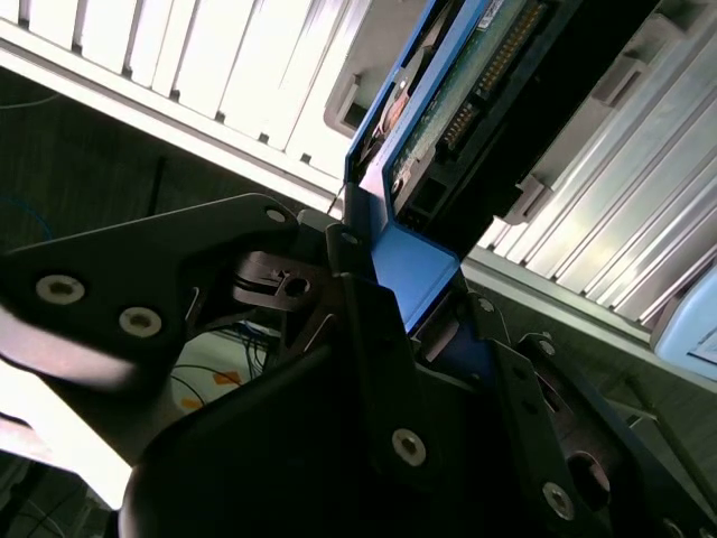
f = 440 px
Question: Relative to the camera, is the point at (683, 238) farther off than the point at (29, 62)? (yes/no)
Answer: Yes.

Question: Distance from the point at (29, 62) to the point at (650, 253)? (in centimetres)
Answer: About 58.3 cm.

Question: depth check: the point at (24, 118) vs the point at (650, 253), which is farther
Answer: The point at (24, 118) is further.

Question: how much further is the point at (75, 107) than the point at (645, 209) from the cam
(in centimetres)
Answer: Roughly 76.5 cm farther from the camera.

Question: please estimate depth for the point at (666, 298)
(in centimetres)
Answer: The point at (666, 298) sits about 46.5 cm away.

